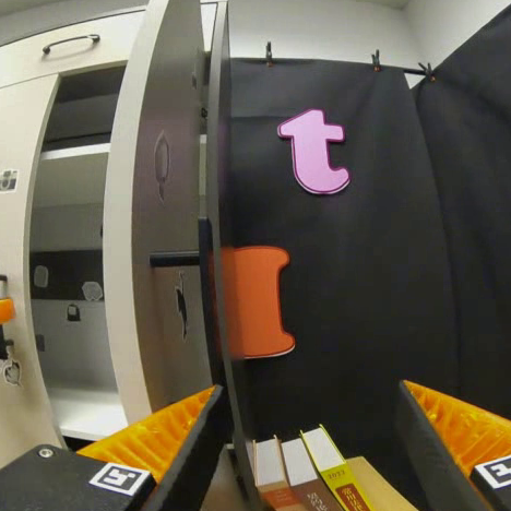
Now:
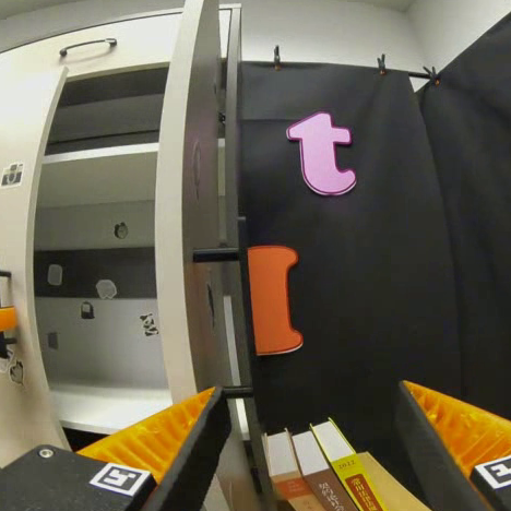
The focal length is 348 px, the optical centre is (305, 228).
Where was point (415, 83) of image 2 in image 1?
[410, 80]
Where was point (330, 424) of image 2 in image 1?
[321, 431]
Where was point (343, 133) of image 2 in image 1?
[336, 131]
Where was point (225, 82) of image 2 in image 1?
[208, 78]
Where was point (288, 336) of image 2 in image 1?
[280, 339]
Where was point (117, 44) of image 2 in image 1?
[100, 40]
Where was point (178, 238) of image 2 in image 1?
[128, 239]
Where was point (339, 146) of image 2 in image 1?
[331, 144]
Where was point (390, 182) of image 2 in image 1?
[384, 181]
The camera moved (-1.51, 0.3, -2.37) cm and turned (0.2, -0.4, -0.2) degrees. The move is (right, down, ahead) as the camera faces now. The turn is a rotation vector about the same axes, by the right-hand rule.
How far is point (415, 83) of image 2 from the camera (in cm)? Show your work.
In image 1: (410, 80)
Lens distortion: too large to triangulate
Estimated depth ~ 121.4 cm
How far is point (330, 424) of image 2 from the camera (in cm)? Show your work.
In image 1: (321, 431)
Lens distortion: too large to triangulate
Estimated depth ~ 53.5 cm
